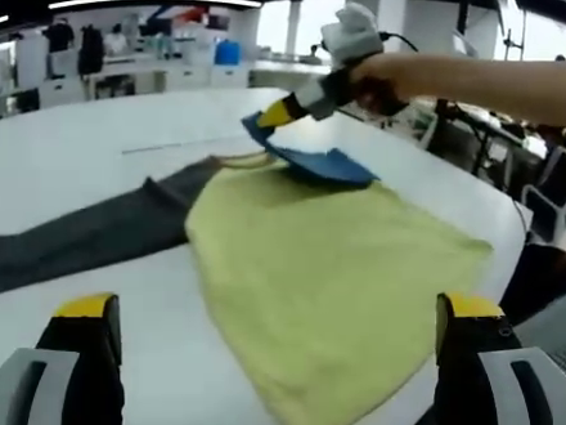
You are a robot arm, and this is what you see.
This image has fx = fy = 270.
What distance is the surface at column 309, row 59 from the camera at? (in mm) about 4321 mm
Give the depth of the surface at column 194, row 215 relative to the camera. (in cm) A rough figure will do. about 33 cm
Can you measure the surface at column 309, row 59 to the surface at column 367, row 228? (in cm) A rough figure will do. about 483 cm
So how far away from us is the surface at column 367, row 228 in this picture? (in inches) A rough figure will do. about 14 in
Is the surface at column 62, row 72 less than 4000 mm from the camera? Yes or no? yes
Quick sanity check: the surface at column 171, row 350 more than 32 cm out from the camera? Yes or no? no
